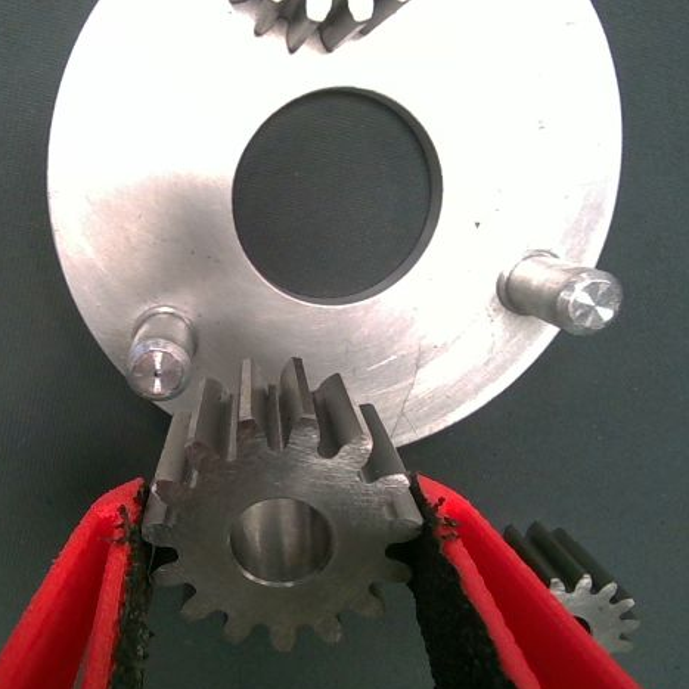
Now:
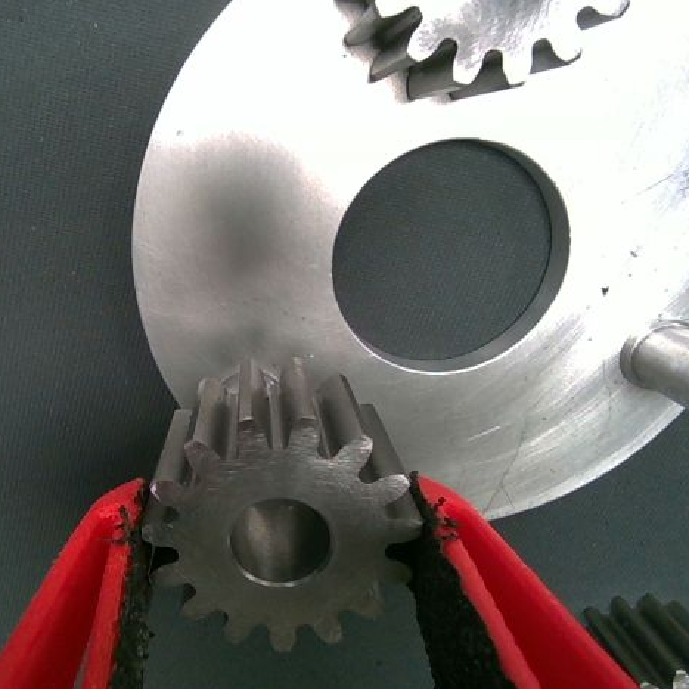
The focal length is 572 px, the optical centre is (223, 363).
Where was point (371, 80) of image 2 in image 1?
[255, 34]
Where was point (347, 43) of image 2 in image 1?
[231, 1]
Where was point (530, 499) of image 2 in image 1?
[430, 425]
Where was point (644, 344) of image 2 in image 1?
[515, 274]
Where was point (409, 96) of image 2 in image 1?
[289, 48]
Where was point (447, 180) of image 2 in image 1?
[331, 128]
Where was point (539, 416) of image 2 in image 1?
[430, 344]
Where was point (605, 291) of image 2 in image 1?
[478, 225]
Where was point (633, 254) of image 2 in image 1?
[498, 190]
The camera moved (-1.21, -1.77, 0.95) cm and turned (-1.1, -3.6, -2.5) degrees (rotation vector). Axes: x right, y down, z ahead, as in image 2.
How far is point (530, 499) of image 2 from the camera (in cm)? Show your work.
Same point in image 1: (430, 425)
Lens distortion: small
Without the rotation = (430, 425) rotated by (1.1, 3.6, 2.5) degrees = (468, 425)
Shift in y = 425 - 499 = -74 px
Pixels from centre = 425 - 363 = 62 px
Depth = (focal length * move down - pixels from centre * move ahead) / shift = (572 * (-1.77) - 62 * 0.95) / (-74) = (-1012.44 - 58.9) / (-74) = -1071.34 / (-74) = 14.5 cm
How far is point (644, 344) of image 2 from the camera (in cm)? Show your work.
Same point in image 1: (515, 274)
Lens distortion: too large to triangulate
Estimated depth ≈ 12.5 cm
